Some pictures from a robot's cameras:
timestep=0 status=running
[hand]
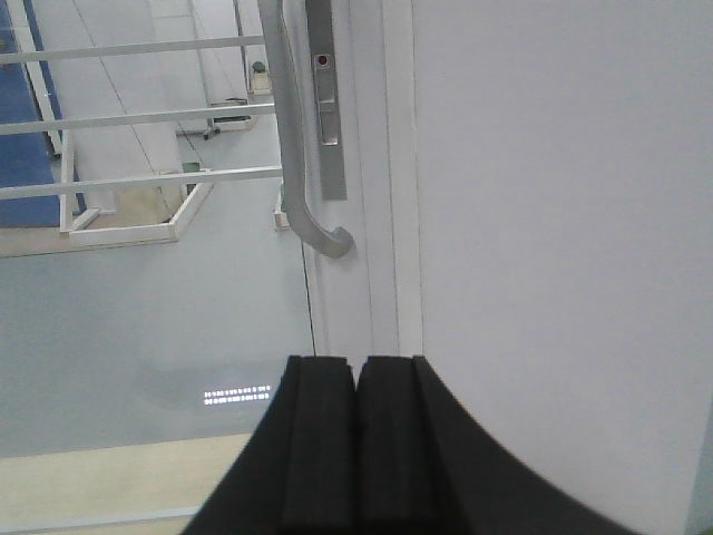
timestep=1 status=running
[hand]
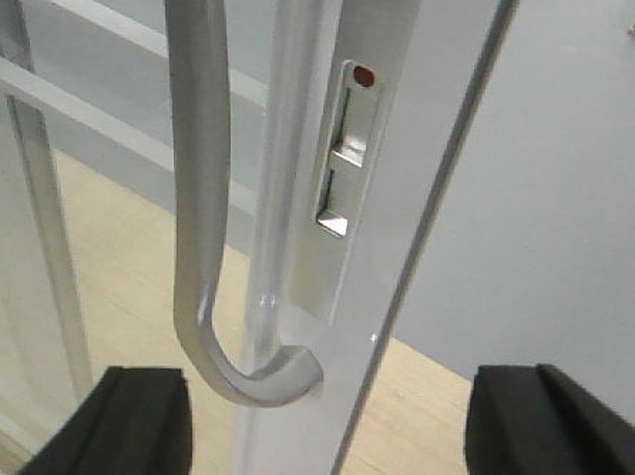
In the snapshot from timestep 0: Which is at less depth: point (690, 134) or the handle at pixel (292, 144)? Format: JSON {"value": "handle at pixel (292, 144)"}
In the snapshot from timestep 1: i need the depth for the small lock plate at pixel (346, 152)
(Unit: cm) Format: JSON {"value_cm": 31.2}
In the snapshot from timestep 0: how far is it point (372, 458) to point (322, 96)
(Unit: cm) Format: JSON {"value_cm": 49.7}
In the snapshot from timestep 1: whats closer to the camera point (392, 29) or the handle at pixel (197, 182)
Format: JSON {"value": "point (392, 29)"}
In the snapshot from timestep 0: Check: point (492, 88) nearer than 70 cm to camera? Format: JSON {"value": true}
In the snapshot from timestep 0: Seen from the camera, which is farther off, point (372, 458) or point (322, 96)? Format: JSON {"value": "point (322, 96)"}
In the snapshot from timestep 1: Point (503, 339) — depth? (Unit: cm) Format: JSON {"value_cm": 141.4}
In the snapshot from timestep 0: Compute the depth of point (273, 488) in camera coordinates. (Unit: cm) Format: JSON {"value_cm": 7.6}
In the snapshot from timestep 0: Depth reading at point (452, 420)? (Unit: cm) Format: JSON {"value_cm": 9.1}
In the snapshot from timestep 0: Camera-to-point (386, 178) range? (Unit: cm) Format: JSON {"value_cm": 58.5}
